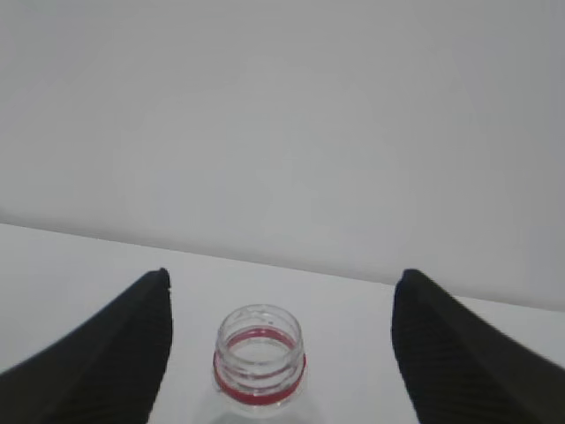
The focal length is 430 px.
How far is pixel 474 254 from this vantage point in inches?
18.99

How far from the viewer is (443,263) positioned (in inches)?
19.53

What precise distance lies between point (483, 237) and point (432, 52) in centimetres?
20.7

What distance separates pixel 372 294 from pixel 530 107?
25.1cm

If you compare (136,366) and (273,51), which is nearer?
(136,366)

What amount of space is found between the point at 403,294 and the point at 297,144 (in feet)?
1.191

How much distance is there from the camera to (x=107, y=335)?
83 mm

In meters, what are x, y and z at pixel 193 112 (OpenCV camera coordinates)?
(-0.098, -0.090, 0.470)

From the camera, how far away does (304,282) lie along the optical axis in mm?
514

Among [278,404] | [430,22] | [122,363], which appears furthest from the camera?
[430,22]

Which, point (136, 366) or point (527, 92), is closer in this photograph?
point (136, 366)

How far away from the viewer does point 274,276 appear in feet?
1.709

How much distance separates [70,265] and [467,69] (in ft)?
1.571

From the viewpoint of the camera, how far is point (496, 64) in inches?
15.19

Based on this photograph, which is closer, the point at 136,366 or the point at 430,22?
the point at 136,366

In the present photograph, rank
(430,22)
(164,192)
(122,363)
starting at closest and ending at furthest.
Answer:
(122,363)
(430,22)
(164,192)

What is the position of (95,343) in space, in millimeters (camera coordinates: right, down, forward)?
(-35, 27, 81)

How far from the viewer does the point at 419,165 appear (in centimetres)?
44.7

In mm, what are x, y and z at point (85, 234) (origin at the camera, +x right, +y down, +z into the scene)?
(-270, 52, 591)

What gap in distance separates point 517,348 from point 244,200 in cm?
44.3

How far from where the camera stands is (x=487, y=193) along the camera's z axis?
447mm

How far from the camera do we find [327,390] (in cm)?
37.8

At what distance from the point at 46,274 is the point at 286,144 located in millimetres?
312
